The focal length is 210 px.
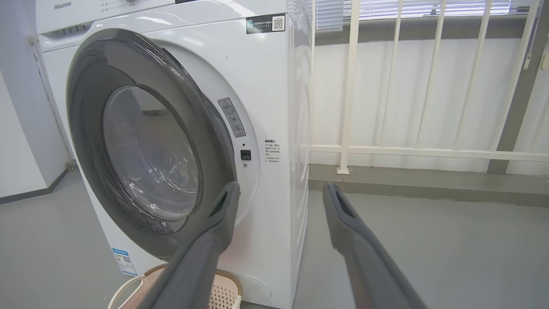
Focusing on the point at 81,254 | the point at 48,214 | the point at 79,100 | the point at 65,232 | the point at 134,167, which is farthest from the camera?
the point at 48,214

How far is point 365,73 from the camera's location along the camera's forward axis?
127.8 cm

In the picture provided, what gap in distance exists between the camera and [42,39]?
19.32 inches

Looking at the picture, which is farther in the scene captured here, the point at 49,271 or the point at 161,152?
the point at 49,271

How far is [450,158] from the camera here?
1304 millimetres

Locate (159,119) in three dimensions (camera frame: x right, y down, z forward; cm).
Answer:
(-26.6, -8.1, 49.3)

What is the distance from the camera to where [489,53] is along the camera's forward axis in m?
1.115

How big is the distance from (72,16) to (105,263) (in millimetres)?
831

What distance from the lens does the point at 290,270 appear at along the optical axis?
50.5 cm

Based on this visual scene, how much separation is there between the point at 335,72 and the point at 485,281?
116.7 centimetres

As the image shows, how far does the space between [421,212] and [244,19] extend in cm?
113.5

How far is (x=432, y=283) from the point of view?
0.638 metres

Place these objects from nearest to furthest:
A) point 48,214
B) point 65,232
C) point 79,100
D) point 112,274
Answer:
point 79,100, point 112,274, point 65,232, point 48,214

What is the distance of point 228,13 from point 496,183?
1.566m

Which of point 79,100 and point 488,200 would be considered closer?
point 79,100

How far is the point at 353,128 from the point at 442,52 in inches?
23.56

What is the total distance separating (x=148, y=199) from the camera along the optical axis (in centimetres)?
55.8

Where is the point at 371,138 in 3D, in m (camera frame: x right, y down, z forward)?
(0.619, -0.102, 1.363)

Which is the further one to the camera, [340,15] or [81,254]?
[340,15]

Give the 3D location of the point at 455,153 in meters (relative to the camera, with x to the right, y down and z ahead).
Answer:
(1.027, -0.007, 1.185)

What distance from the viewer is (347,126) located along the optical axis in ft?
4.174

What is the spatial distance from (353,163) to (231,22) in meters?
1.277

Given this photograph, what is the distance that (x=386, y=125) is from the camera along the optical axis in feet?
4.168
